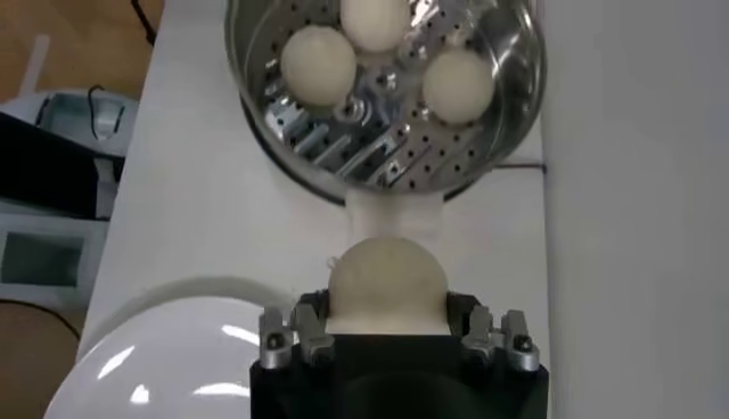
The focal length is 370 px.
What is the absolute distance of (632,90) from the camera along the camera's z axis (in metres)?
0.443

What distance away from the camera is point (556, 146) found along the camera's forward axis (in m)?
0.565

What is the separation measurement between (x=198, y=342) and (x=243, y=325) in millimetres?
55

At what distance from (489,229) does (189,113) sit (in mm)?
453

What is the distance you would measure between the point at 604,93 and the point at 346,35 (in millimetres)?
346

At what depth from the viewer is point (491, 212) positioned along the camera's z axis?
54.7 centimetres

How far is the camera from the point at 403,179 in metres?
0.383

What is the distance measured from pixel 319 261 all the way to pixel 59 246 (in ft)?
2.683

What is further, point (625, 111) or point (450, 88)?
point (625, 111)

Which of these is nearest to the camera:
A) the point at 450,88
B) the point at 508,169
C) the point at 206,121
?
the point at 450,88

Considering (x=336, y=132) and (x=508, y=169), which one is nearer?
(x=336, y=132)

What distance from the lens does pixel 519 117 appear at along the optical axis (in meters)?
0.358

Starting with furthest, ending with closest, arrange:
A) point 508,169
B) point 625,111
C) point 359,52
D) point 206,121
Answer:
point 508,169 → point 206,121 → point 625,111 → point 359,52

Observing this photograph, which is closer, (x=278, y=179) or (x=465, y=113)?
(x=465, y=113)

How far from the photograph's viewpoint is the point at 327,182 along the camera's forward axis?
1.047 ft

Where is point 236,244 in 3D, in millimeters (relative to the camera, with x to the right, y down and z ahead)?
(-171, 43, 482)

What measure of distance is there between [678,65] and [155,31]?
151.2 centimetres

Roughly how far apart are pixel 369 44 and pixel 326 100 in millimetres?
83

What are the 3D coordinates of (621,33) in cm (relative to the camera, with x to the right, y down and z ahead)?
(32.2, -22.6, 47.1)

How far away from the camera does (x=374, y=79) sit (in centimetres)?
40.4

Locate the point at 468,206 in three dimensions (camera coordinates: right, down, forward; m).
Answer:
(0.146, -0.007, 0.544)

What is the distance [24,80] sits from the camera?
1234mm

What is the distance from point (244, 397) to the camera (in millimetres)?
440
